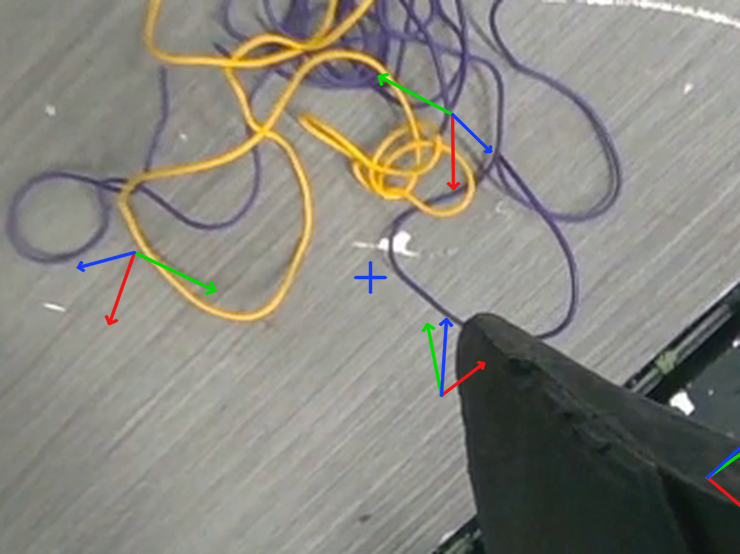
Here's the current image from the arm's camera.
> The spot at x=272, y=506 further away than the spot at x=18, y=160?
Yep
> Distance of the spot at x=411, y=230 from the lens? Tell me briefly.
The camera is separated from the spot at x=411, y=230 by 0.341m.
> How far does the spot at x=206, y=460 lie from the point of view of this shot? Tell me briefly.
Along the camera's viewing axis, the spot at x=206, y=460 is 0.353m out.
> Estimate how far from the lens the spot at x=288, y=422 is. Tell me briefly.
Along the camera's viewing axis, the spot at x=288, y=422 is 0.354m out.
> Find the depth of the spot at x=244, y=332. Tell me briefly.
The estimated depth of the spot at x=244, y=332 from the camera is 0.341m.
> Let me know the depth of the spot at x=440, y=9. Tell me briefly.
The depth of the spot at x=440, y=9 is 0.320m.
